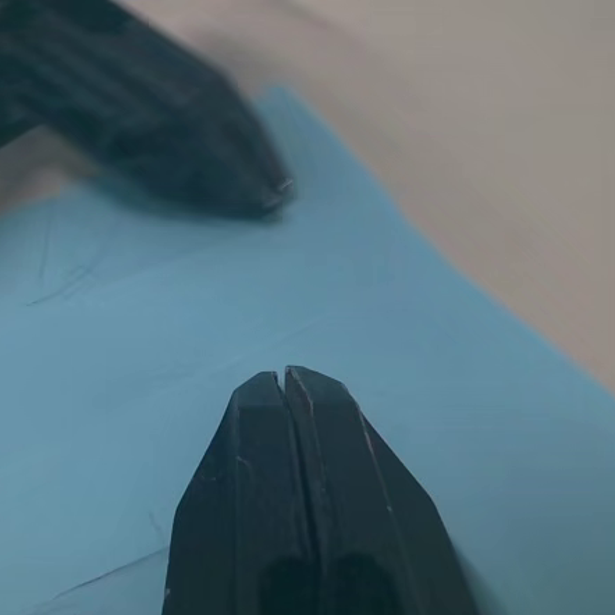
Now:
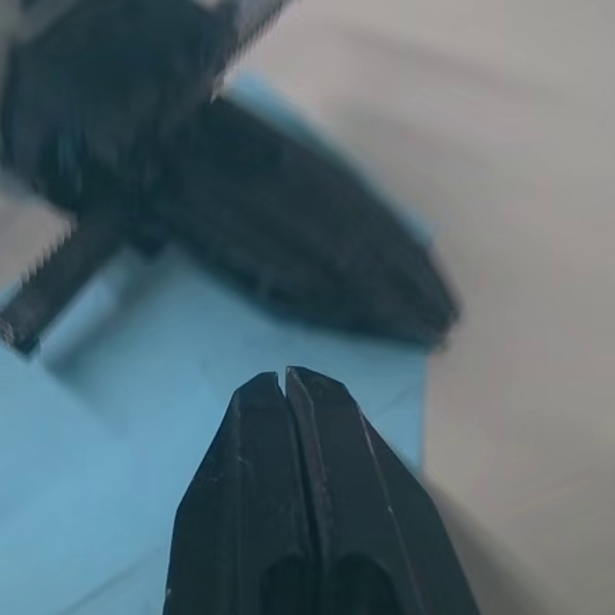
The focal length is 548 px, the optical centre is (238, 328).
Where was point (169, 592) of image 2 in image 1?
on the gripper
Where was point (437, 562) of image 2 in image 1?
on the gripper
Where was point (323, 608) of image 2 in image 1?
on the gripper
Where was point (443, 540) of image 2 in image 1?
on the gripper
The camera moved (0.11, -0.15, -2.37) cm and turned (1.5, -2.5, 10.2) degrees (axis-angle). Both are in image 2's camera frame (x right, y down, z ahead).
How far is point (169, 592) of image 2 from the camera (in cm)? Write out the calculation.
In image 1: it moves with the camera, so can't triangulate
Depth ≈ 5.7 cm
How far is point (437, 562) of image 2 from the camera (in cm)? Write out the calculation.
In image 1: it moves with the camera, so can't triangulate
Depth ≈ 5.9 cm
